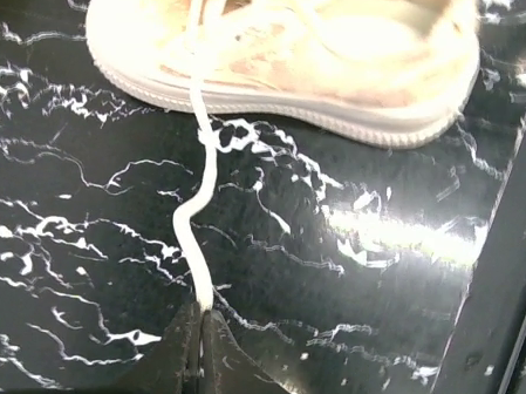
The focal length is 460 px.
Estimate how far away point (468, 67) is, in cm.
23.9
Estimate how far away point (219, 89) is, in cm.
28.3
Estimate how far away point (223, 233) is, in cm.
32.4
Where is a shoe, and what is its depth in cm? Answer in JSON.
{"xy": [367, 58], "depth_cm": 23.7}
